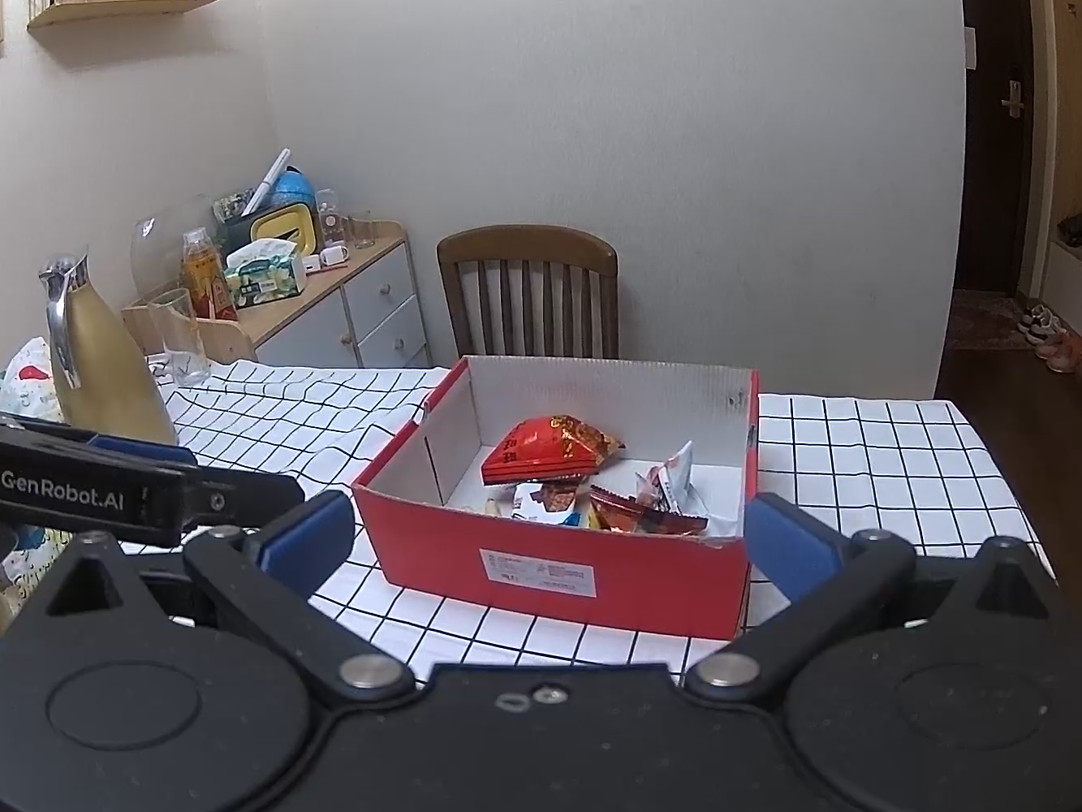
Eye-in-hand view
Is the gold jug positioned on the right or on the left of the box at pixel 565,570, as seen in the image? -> left
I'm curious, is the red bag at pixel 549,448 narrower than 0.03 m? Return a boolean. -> false
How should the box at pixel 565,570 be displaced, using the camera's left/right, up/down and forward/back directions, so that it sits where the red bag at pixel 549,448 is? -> 0.011 m to the left; 0.059 m up; 0.133 m forward
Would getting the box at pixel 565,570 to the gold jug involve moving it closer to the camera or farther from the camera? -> farther
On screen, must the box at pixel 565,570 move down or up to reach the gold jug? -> up
